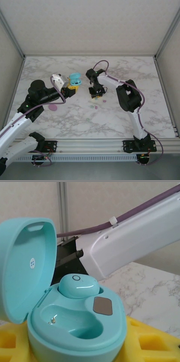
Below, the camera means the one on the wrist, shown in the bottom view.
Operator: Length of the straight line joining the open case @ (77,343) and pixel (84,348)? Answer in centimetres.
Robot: 0.3 centimetres
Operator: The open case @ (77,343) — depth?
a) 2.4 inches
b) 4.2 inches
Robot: a) 2.4 inches
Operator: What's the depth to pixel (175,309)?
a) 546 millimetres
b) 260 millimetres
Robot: a) 546 millimetres
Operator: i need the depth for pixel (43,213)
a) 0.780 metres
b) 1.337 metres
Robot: a) 0.780 metres
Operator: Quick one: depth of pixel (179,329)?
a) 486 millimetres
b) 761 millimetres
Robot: a) 486 millimetres
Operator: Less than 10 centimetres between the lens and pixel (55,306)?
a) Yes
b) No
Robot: a) Yes
